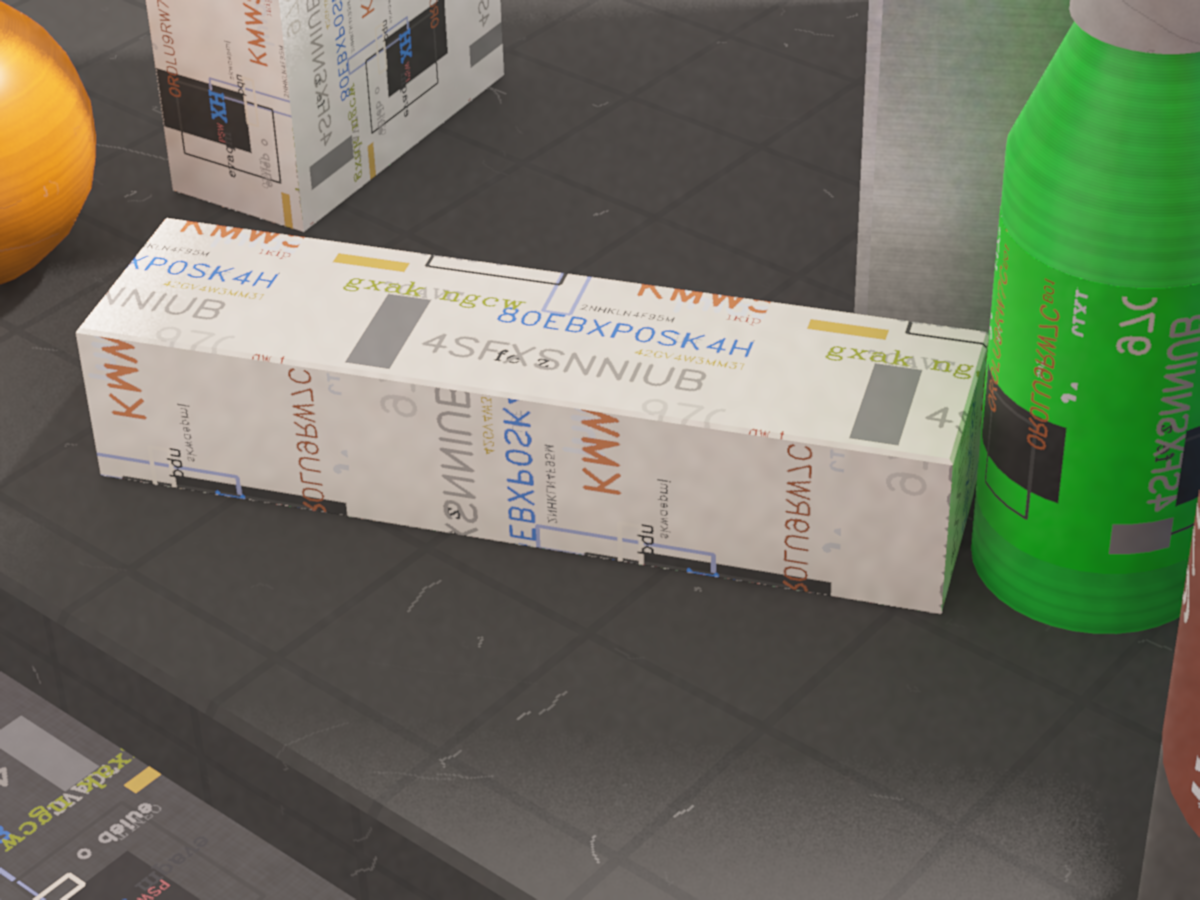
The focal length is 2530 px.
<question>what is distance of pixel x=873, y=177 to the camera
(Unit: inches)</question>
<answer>20.3 inches</answer>
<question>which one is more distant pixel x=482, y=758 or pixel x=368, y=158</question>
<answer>Pixel x=368, y=158</answer>
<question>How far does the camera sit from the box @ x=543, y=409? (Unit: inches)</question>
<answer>19.2 inches</answer>
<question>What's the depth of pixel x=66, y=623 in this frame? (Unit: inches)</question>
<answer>19.6 inches</answer>
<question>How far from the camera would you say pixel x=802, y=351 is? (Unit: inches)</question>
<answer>19.6 inches</answer>
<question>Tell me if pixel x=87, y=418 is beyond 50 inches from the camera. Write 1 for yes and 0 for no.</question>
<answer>0</answer>
